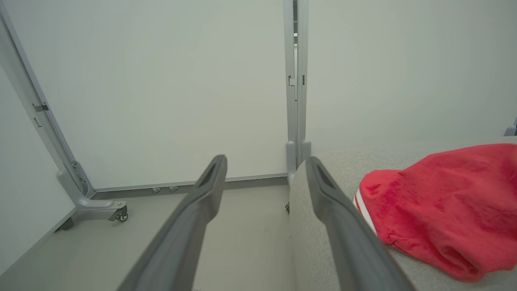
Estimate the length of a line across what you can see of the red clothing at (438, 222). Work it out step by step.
Physical span ≈ 13.8 cm
Edge pixels: (438, 153), (438, 267)
Apparent span = 267 − 153 = 114 px
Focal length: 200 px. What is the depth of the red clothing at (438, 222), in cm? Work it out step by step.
Depth = focal length × physical span ÷ apparent span = 200 × 13.8 ÷ 114 = 24.2 cm
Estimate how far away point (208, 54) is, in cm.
70.3
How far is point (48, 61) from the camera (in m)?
0.69
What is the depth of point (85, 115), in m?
0.78
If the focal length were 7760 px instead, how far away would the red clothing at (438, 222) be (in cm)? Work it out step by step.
Depth = focal length × physical span ÷ apparent span = 7760 × 13.8 ÷ 114 = 939.4 cm
